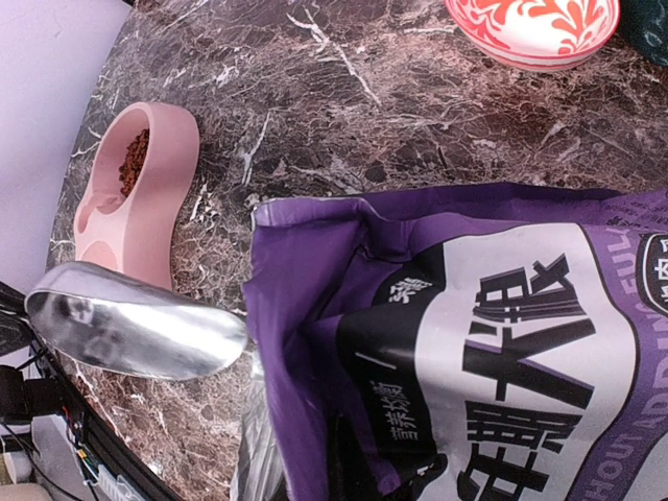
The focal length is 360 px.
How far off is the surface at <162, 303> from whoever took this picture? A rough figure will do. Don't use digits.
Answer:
fourteen centimetres
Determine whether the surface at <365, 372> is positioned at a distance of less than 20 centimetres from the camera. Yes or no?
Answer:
yes
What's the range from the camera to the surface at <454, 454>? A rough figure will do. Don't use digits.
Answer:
eight centimetres
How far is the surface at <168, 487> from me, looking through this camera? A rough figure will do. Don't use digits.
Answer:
thirty-two centimetres
